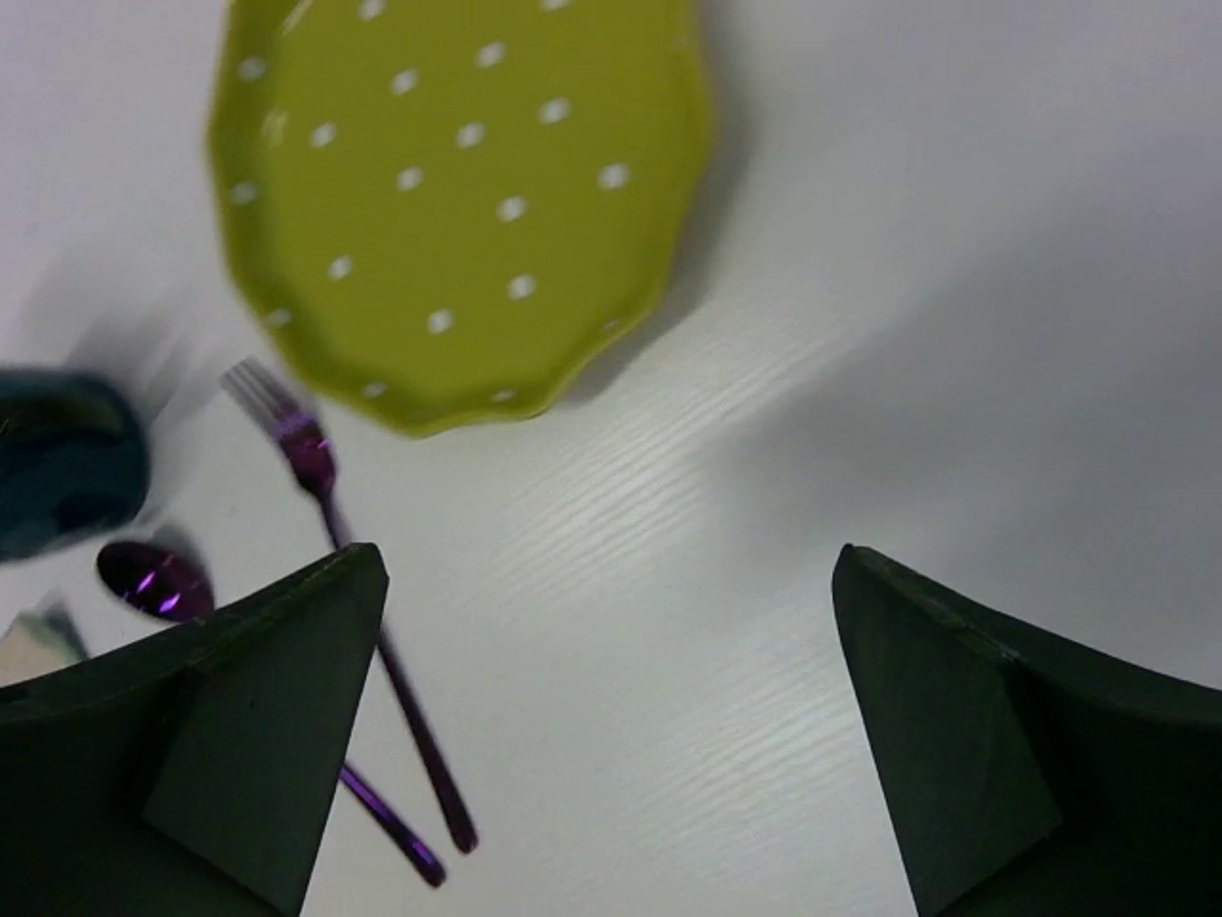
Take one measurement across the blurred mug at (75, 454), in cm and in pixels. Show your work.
Real span ~ 7.6 cm
Opposite edges: (75, 371), (75, 541)
Apparent span = 541 - 371 = 170 px
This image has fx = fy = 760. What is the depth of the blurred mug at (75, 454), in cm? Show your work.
Depth = focal length * real span / apparent span = 760 * 7.6 / 170 = 34.0 cm
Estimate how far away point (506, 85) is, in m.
0.245
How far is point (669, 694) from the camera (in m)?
0.258
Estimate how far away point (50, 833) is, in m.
0.063
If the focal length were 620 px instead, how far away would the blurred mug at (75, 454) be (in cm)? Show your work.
Depth = focal length * real span / apparent span = 620 * 7.6 / 170 = 27.7 cm
